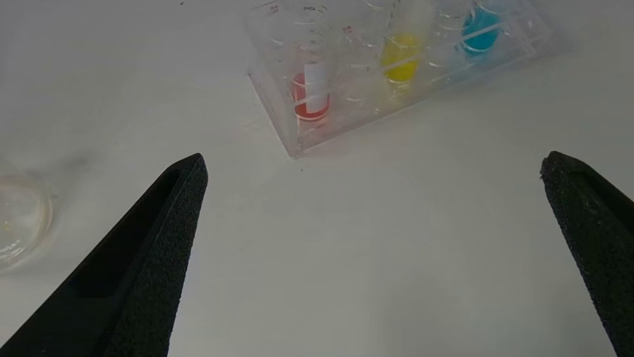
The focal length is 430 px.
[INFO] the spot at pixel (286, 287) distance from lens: 0.295 metres
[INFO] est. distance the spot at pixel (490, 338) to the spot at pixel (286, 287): 0.144 metres
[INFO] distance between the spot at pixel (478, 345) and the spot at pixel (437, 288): 0.045 metres
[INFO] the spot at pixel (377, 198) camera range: 0.321 metres
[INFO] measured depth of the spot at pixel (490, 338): 0.282 metres
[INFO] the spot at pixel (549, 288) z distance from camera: 0.295 metres
